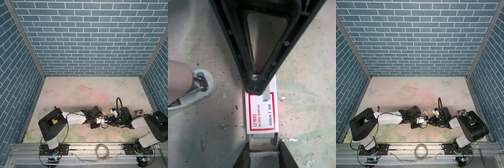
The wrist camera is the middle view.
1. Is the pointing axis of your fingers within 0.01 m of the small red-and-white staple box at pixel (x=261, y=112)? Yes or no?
No.
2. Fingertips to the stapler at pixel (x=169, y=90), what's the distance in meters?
0.086
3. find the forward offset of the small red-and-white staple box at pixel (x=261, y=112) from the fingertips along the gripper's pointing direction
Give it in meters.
0.010
